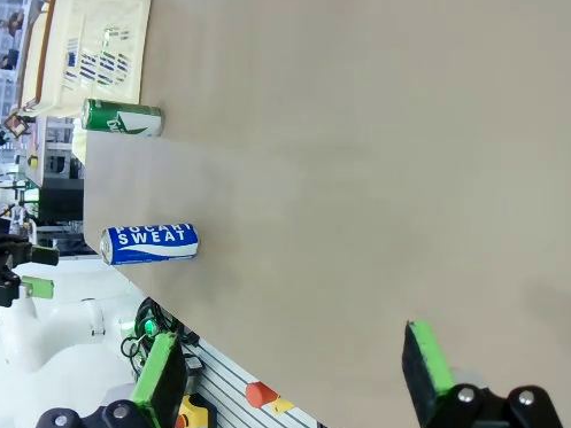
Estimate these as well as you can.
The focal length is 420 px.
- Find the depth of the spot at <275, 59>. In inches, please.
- 16.9 in
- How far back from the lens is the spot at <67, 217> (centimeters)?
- 238.0 cm
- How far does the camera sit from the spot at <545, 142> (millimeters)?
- 223 mm
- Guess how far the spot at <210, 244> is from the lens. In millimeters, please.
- 533 mm
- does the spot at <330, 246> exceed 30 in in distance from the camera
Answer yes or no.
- no
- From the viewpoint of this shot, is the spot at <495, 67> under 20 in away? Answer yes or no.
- yes
